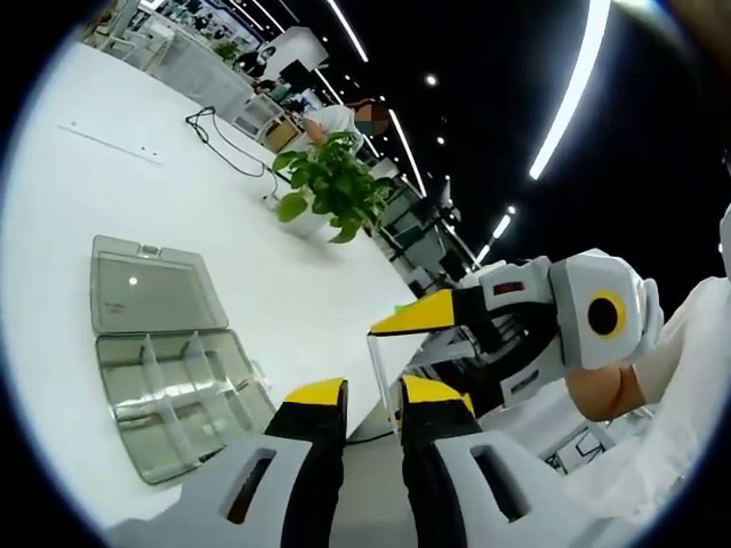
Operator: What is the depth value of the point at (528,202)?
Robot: The camera is 3.26 meters from the point at (528,202).
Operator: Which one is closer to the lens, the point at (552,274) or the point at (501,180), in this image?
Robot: Looks like the point at (552,274).
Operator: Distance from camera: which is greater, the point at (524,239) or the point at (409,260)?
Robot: The point at (409,260) lies farther out.
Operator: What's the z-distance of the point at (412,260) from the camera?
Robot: It's roughly 5.42 meters from the lens.
